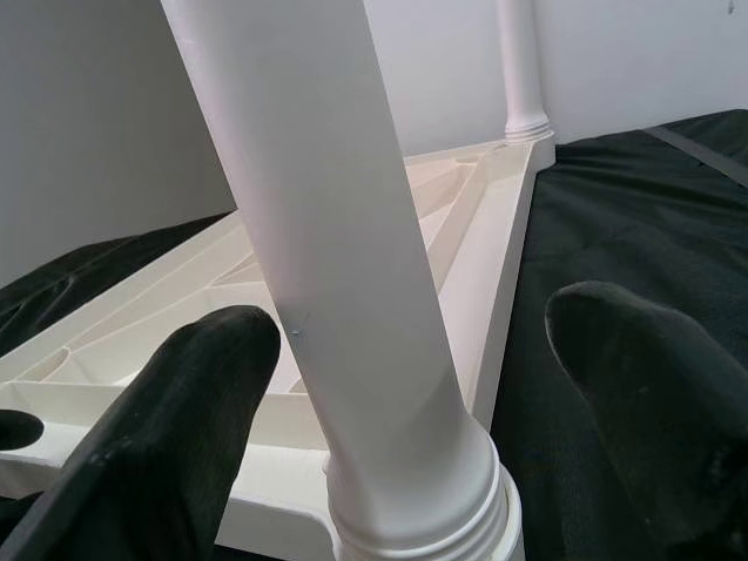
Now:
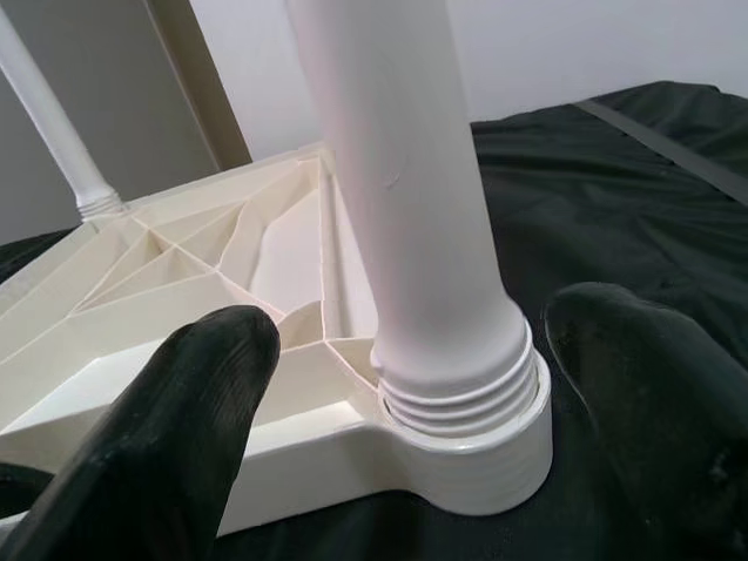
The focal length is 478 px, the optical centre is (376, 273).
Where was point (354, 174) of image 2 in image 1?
moved
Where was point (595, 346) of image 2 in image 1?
on the gripper
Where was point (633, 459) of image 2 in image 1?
on the gripper
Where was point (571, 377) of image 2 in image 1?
on the gripper
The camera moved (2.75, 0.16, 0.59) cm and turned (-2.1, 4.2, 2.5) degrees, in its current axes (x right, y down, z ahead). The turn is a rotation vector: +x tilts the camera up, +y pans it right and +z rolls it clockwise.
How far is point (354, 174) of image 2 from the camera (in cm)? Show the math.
In image 1: it moved, so can't triangulate
Depth ≈ 11.2 cm
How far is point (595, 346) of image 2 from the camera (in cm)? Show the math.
In image 1: it moves with the camera, so can't triangulate
Depth ≈ 8.5 cm
